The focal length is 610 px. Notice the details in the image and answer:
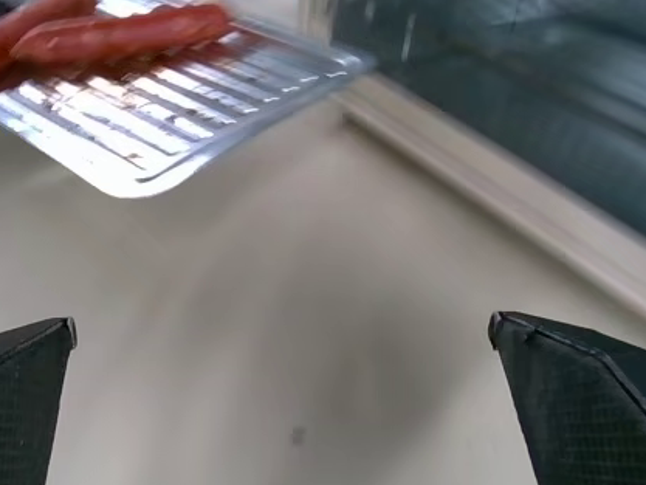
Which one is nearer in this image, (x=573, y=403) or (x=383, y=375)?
(x=573, y=403)

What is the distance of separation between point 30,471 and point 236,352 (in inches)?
6.93

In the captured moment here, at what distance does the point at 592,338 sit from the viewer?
3.33 inches

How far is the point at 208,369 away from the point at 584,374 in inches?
7.30

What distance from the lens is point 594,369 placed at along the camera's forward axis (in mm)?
78

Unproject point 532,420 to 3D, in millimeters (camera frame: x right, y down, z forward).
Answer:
(31, 27, 93)

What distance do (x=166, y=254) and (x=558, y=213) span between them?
18.1 centimetres

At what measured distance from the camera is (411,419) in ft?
0.760

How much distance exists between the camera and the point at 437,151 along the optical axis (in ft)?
1.061

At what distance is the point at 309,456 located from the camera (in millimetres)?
216

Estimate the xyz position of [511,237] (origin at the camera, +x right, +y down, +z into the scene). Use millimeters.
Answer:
(97, -2, 329)

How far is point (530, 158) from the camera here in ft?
0.973

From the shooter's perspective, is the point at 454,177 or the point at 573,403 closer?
the point at 573,403

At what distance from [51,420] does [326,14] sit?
32.8 centimetres

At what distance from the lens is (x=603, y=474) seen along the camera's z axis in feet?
0.244

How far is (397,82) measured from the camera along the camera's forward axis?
345mm

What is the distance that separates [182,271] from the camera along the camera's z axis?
284mm

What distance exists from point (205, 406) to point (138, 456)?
1.24 inches

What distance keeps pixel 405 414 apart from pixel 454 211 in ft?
0.475

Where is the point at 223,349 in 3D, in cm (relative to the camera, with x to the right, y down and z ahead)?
(-4.2, 4.5, 25.2)
